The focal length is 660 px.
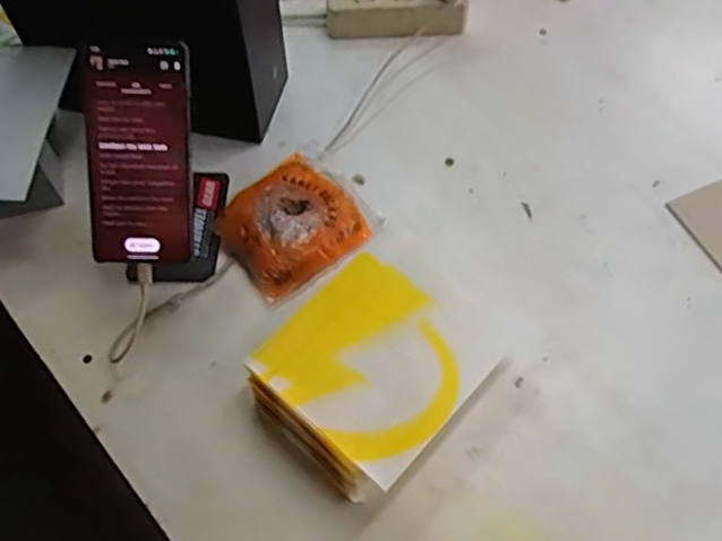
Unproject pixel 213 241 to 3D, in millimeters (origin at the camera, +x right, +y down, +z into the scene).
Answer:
(-139, -27, 620)

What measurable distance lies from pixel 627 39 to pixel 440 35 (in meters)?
0.215

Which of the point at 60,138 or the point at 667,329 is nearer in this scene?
the point at 667,329

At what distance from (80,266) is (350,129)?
29.3 centimetres

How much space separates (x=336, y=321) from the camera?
19.84 inches

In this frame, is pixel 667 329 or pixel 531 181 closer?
pixel 667 329

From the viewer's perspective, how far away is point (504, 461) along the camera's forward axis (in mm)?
511

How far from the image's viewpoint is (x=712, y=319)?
1.877 ft

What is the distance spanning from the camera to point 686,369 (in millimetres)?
548

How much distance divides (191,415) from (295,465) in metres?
0.096

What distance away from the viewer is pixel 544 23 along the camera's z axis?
765mm

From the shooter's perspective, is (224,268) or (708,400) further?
(224,268)

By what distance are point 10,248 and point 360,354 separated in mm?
382

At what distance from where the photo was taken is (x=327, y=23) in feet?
2.402

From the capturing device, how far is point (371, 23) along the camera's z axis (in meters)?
0.729

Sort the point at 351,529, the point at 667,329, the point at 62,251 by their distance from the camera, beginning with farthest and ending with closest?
the point at 62,251, the point at 667,329, the point at 351,529

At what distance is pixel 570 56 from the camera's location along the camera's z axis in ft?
2.429

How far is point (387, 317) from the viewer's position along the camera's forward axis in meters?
0.505

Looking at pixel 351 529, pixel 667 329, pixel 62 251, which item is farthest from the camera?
pixel 62 251

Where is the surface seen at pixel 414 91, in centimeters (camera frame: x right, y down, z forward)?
(5.7, -18.9, 69.5)

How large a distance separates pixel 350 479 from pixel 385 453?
0.033 metres

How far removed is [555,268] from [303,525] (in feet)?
1.008

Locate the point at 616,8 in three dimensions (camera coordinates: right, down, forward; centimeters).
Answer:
(30.0, -30.8, 77.3)
